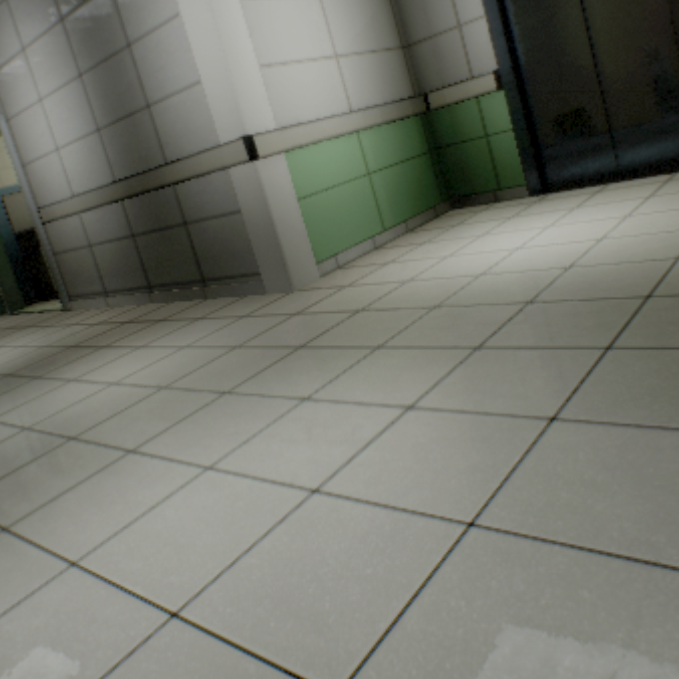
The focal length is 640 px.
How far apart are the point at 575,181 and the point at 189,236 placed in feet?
10.8

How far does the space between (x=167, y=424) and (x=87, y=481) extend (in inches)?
16.2

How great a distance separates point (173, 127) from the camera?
472 centimetres

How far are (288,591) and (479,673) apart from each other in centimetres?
49

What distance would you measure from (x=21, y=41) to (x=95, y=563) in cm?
556

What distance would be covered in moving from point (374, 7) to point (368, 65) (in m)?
0.59

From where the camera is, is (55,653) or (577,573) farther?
(55,653)

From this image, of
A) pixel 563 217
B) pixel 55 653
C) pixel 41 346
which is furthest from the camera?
pixel 41 346

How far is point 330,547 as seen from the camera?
5.40ft

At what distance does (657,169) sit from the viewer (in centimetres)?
502

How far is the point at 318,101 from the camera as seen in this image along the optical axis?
189 inches

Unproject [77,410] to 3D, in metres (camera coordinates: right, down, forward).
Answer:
(-1.33, 0.34, 3.30)

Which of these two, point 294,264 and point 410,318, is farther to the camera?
point 294,264

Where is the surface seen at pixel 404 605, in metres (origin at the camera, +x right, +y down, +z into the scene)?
(0.13, 0.52, 1.40)

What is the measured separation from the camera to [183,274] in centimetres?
538

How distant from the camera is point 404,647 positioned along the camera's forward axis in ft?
4.25

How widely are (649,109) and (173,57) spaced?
144 inches

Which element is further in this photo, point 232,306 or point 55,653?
point 232,306

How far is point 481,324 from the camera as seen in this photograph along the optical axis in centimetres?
284

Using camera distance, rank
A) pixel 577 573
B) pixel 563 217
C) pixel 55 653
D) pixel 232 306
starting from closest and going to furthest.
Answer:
1. pixel 577 573
2. pixel 55 653
3. pixel 563 217
4. pixel 232 306

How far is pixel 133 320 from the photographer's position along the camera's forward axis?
17.3 feet

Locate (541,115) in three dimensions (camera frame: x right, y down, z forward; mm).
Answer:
(1737, -1953, 5368)

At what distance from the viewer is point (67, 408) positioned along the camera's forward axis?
3.39 metres
